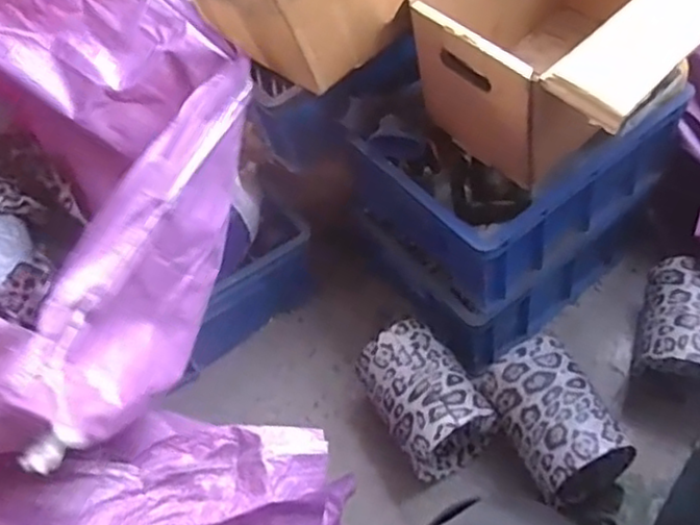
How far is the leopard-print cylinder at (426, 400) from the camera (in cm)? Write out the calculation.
Opposite edges: (380, 331), (465, 465)
True span ≈ 20.7 cm
Span in the image = sqrt((465 - 380)^2 + (465 - 331)^2) = 159 px
Focal length ≈ 700 px
Depth = focal length * true span / span in the image = 700 * 20.7 / 159 = 91.1 cm
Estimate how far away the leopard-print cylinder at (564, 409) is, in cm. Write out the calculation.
Opposite edges: (509, 351), (602, 491)
True span ≈ 21.1 cm
Span in the image = sqrt((602 - 509)^2 + (491 - 351)^2) = 168 px
Depth = focal length * true span / span in the image = 700 * 21.1 / 168 = 87.9 cm
